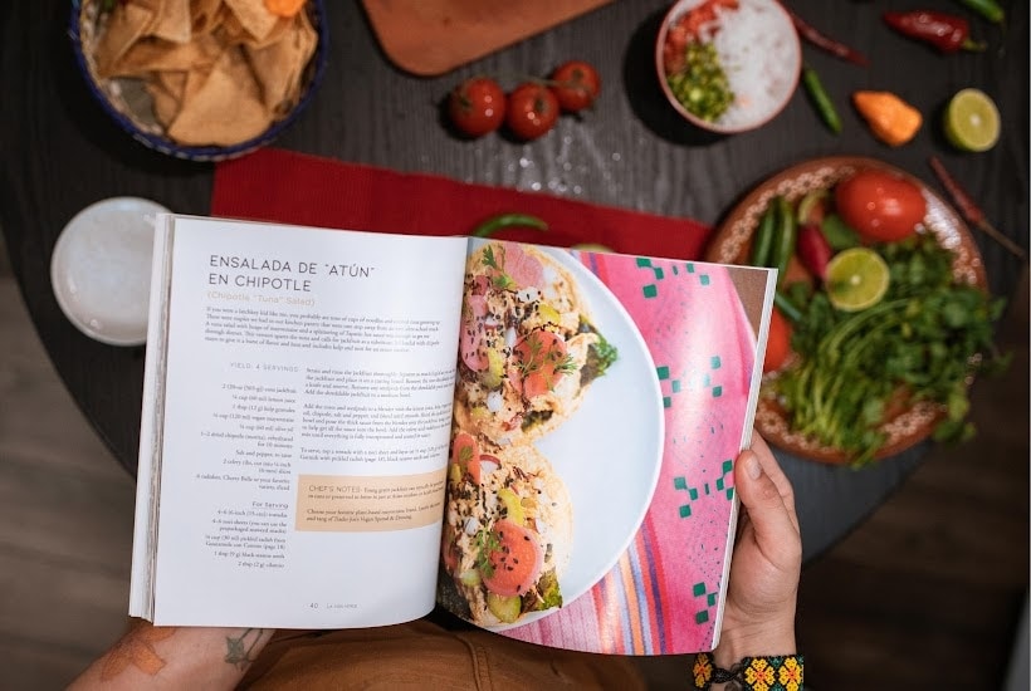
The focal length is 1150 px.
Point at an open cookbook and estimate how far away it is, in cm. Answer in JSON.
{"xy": [441, 436], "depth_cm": 76.1}
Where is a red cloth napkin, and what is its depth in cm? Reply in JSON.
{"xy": [430, 205], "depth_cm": 96.6}
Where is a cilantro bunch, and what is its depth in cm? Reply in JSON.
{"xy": [889, 352], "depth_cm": 98.5}
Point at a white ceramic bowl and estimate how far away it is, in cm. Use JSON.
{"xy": [107, 269], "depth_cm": 91.3}
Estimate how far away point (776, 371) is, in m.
0.989
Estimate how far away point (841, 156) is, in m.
0.983
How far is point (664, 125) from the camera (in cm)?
98.5
